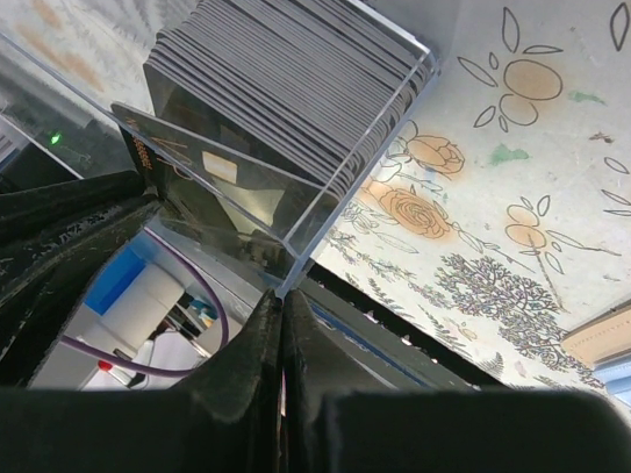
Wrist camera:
What's the camera depth reading for the spot at pixel (237, 229)? (Unit: centimeters) Answer in a sentence.
It's roughly 13.0 centimetres from the lens.
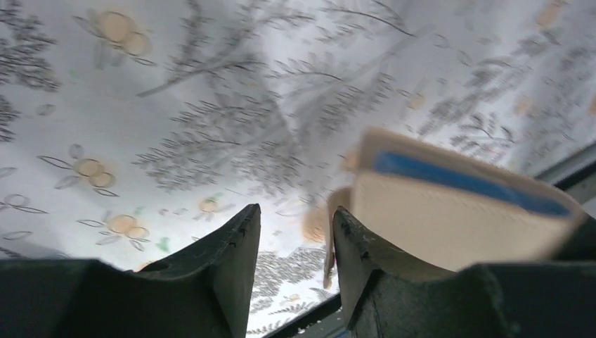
What's the camera depth reading for the card holder @ (457, 211)? (Unit: centimeters) Answer in a sentence.
It's roughly 10.9 centimetres from the lens.
